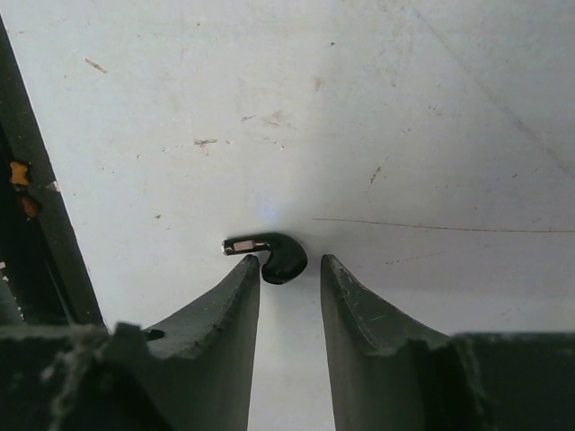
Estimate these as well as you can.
Assess if the spot at pixel x=427, y=162 is at a larger distance from the camera than the spot at pixel x=338, y=374. (yes/no) Answer: yes
hey which is further back, the spot at pixel x=91, y=306 or the spot at pixel x=182, y=71
Tell me briefly. Answer: Probably the spot at pixel x=91, y=306.
Depth-wise, which is further back, the spot at pixel x=90, y=28 or the spot at pixel x=18, y=386? Answer in a sentence. Answer: The spot at pixel x=90, y=28 sits farther back.
Give me the depth of the spot at pixel x=128, y=73. Tell me briefly. Answer: About 4.7 inches.
Estimate how far the spot at pixel x=128, y=73 lies from the spot at pixel x=338, y=374 in the physical scene. Tell me briefly. Answer: About 4.2 inches apart.
